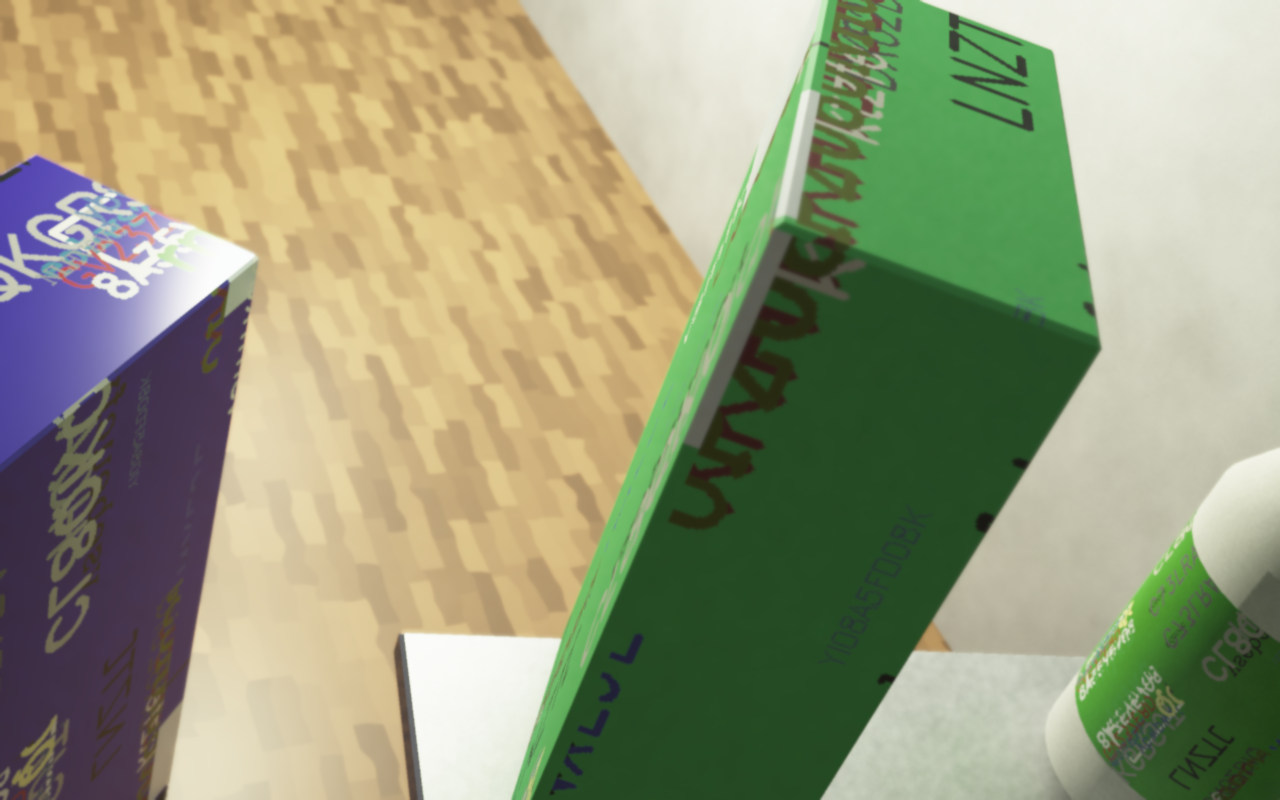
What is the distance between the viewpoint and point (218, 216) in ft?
2.253

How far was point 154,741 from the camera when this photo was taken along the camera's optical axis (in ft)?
1.357

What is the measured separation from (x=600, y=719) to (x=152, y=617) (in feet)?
0.663

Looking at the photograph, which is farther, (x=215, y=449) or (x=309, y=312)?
(x=309, y=312)

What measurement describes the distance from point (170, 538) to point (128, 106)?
450mm

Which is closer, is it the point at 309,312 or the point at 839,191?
the point at 839,191

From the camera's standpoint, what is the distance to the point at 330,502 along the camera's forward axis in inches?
22.16

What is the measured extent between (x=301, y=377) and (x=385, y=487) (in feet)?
0.235

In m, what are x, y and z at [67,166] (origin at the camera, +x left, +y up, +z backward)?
(0.272, 0.111, -0.681)

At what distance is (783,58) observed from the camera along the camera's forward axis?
2.313 feet

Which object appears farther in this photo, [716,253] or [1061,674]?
[1061,674]

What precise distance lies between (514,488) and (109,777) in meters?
0.240

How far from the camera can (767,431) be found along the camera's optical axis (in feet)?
0.557

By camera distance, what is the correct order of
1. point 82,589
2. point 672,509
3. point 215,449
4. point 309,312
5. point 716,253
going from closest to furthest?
point 672,509 → point 716,253 → point 82,589 → point 215,449 → point 309,312

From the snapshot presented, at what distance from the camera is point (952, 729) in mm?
332

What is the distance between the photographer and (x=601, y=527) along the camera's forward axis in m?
0.599

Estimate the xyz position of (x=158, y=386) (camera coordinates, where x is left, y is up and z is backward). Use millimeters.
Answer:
(103, 3, -307)

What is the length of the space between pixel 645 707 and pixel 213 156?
592 mm

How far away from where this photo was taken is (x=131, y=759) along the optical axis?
1.315 feet

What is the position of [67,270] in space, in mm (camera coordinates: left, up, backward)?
(121, 27, -304)

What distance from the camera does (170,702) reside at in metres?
0.412

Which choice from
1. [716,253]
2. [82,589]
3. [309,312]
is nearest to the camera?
[716,253]

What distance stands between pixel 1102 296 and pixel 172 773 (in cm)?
36.1
